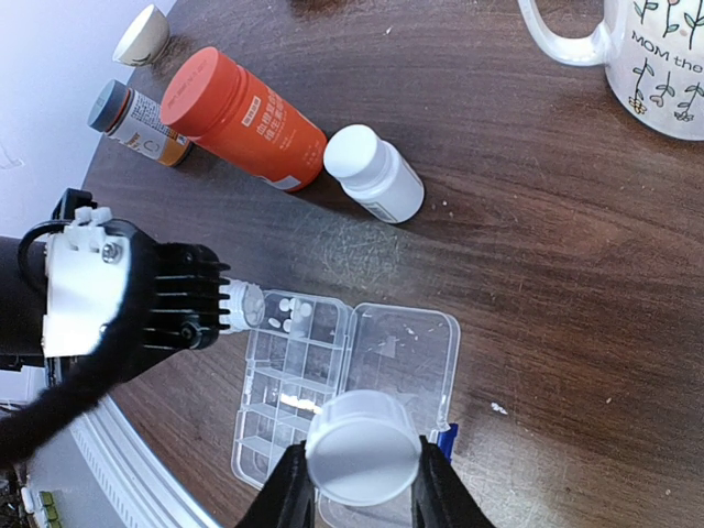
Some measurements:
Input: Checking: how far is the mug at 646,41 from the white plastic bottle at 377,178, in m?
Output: Straight line: 0.14 m.
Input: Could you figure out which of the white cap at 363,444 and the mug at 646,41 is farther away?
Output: The mug is farther.
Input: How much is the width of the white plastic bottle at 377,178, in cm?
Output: 3 cm wide.
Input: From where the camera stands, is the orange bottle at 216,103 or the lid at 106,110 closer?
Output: The orange bottle is closest.
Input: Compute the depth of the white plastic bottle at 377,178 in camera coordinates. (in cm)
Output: Maybe 17 cm.
